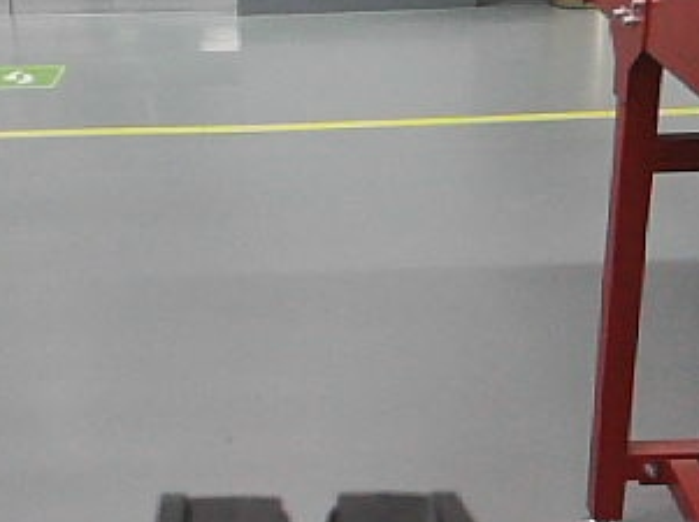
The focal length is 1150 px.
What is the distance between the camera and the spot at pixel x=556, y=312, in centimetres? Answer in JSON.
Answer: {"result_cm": 213.5}
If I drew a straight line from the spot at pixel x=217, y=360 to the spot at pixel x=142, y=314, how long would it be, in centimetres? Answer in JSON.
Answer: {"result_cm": 23.4}
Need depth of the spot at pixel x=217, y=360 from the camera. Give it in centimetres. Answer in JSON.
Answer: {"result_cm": 198.8}
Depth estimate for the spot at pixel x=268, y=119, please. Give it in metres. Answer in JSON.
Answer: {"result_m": 3.241}
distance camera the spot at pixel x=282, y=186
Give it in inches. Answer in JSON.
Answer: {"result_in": 108.3}
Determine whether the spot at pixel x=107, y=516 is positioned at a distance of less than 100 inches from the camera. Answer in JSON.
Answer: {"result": true}
